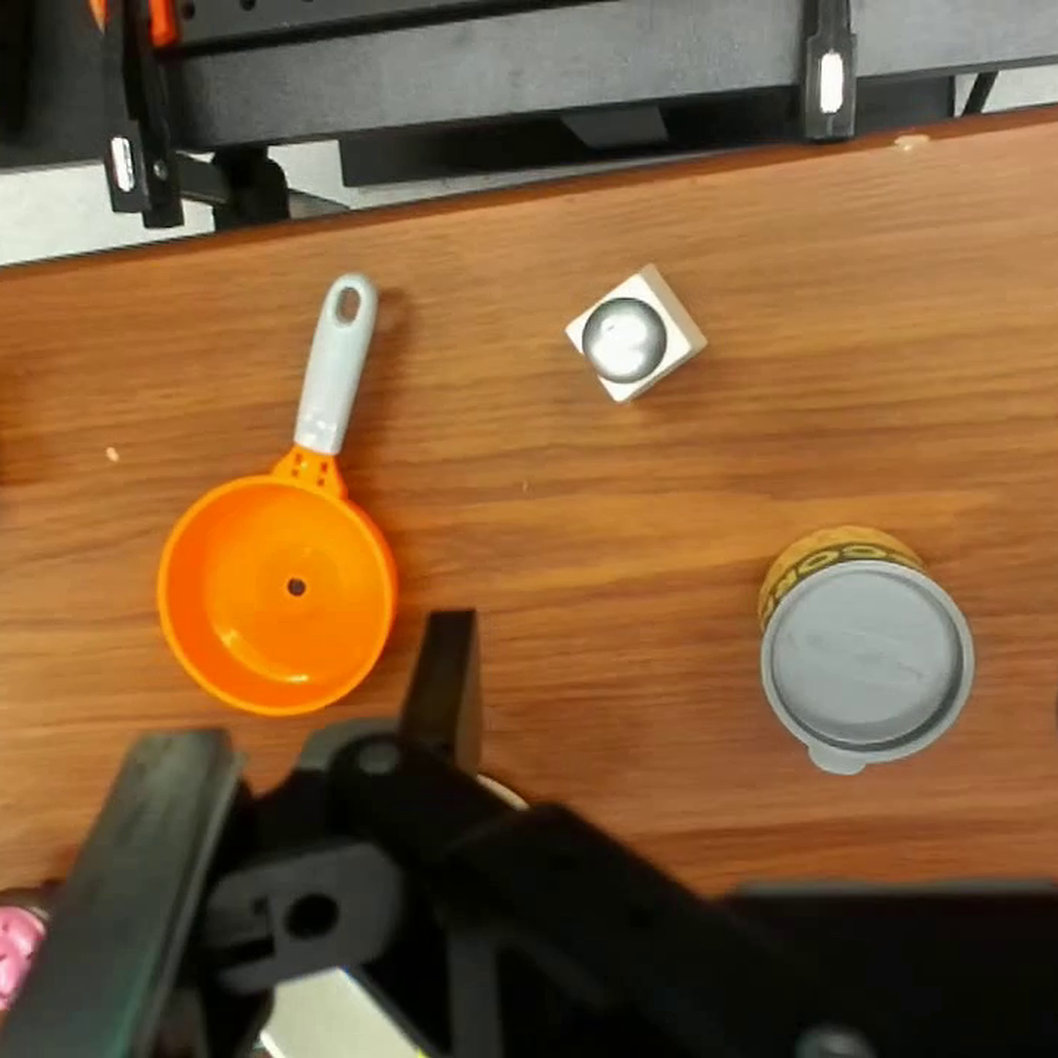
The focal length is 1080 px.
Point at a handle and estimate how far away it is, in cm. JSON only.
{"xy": [344, 325], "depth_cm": 37.4}
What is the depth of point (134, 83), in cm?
41.0
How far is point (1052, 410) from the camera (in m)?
0.37
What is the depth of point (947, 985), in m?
0.09
